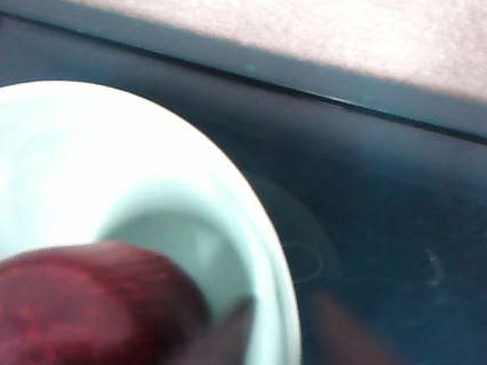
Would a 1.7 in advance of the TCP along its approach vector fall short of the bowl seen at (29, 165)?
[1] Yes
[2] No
2
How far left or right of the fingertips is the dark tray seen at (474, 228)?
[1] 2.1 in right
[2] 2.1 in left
1
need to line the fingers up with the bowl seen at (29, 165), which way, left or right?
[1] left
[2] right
1
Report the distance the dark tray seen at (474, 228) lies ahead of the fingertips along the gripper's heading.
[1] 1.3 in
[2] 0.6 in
1
